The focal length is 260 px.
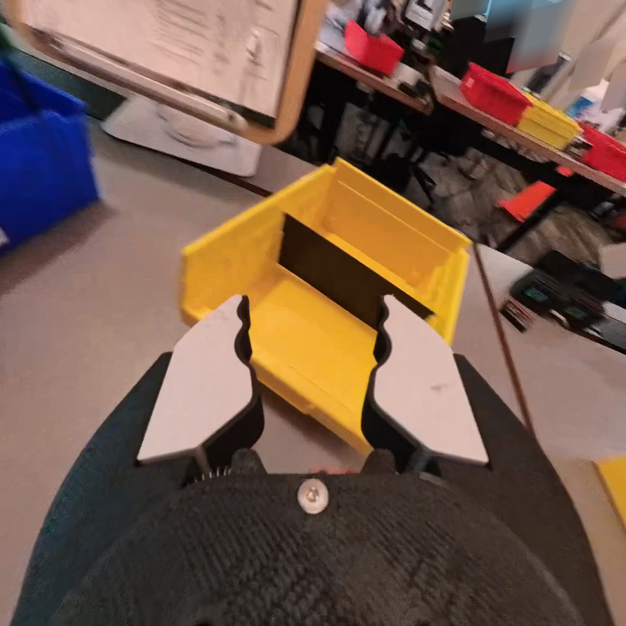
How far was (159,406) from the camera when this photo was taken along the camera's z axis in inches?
2.79

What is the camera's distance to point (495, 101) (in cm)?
127.2

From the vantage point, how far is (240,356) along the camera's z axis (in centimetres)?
9.3

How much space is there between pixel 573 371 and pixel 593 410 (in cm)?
6.4

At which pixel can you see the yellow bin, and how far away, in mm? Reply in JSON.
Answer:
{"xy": [220, 257], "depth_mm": 233}

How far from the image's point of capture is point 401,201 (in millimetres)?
360

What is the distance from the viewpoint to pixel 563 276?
496 mm

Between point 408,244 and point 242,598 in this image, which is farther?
point 408,244

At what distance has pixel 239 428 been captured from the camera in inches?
2.70

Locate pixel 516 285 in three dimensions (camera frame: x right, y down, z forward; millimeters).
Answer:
(393, -54, 506)

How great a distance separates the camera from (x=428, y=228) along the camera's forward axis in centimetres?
36.3

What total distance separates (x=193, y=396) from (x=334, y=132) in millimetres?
2070

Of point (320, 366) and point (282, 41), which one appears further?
point (282, 41)

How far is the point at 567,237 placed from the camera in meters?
3.016

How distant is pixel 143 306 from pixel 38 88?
0.231 m

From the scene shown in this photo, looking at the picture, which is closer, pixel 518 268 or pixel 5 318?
pixel 5 318

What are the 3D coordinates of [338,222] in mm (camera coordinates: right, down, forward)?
(41, -143, 417)

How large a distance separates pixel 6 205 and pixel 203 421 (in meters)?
0.319
